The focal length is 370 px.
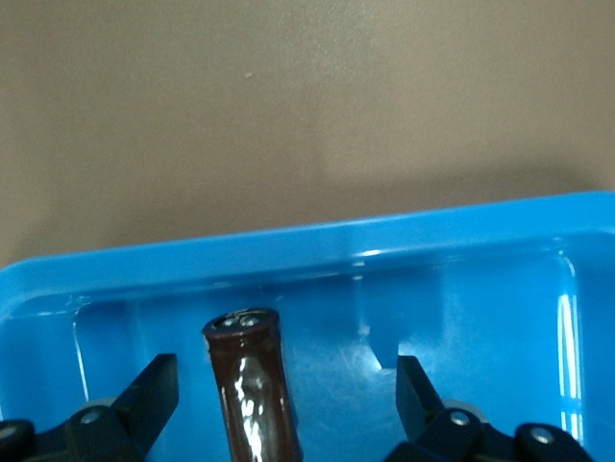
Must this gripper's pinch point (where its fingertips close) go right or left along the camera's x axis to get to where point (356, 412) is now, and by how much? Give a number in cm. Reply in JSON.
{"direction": "right", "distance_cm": 3.1}

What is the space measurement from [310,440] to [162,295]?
9.2 centimetres

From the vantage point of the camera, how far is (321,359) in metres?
0.16

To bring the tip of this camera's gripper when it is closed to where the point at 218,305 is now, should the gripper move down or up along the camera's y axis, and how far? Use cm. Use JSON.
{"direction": "up", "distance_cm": 3.2}

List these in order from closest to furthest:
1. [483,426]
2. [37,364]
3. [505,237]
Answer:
[483,426] < [505,237] < [37,364]

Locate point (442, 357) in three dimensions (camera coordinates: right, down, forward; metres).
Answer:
(0.057, 0.053, 0.160)

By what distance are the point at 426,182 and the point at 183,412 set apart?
0.15 metres

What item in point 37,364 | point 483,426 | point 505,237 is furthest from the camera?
point 37,364

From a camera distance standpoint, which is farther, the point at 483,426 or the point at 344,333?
the point at 344,333

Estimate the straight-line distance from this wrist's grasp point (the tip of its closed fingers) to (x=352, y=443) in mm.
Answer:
42

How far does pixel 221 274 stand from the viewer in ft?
0.42

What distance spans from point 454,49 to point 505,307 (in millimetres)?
109

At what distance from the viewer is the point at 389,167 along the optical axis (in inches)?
6.08

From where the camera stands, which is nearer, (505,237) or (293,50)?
(505,237)

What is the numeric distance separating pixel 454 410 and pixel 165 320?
11.7 centimetres

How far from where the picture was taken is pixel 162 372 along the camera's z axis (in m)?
0.14

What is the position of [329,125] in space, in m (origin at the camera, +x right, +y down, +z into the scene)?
(0.008, -0.045, 0.153)

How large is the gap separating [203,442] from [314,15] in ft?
0.62

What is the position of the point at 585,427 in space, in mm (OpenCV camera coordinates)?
(119, 83, 161)

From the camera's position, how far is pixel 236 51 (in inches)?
5.93

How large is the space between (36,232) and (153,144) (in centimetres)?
6.4

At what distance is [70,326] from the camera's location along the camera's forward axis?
15.6 centimetres

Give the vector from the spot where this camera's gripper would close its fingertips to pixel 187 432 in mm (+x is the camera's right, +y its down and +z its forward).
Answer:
(-45, 26, 1)

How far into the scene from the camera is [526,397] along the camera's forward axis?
0.16m

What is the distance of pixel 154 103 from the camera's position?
0.503 feet

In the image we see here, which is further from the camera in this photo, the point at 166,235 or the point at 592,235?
the point at 166,235

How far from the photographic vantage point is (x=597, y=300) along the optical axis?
14.9cm
